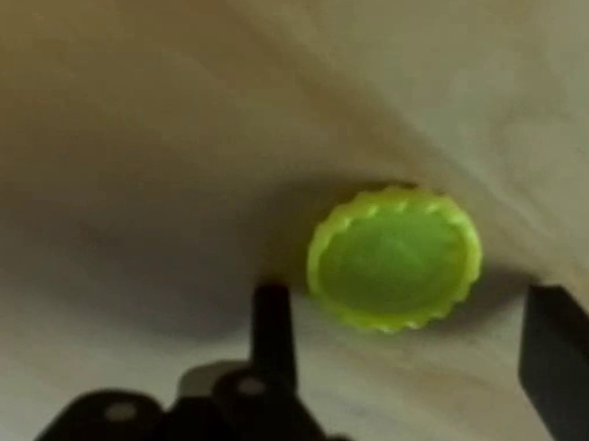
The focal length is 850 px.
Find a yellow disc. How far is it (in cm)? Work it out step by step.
Position in the image: (394, 261)
Opposite edges: (307, 249), (481, 269)
Apparent size = sqrt((481 - 307)^2 + (269 - 249)^2) = 175 px
Physical size: about 3.2 cm
Distance from the camera = focal length * physical size / apparent size = 850 * 3.2 / 175 = 15.5 cm
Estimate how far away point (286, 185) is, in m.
0.150
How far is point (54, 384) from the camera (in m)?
0.182
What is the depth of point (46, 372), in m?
0.180
